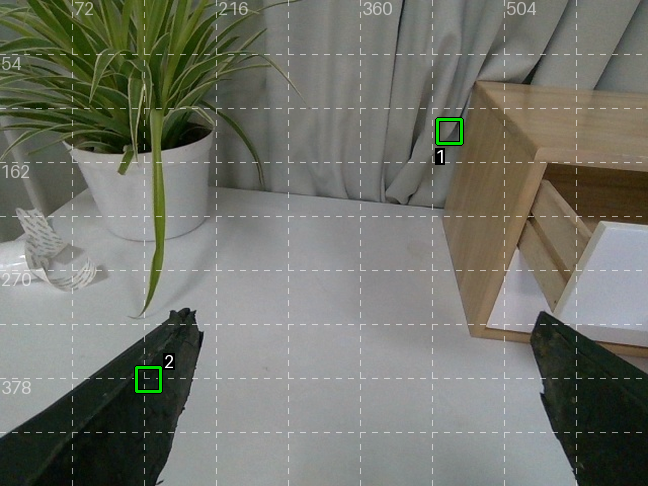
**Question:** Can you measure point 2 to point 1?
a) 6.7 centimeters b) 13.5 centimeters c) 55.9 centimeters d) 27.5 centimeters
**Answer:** c

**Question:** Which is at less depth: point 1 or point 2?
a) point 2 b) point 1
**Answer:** a

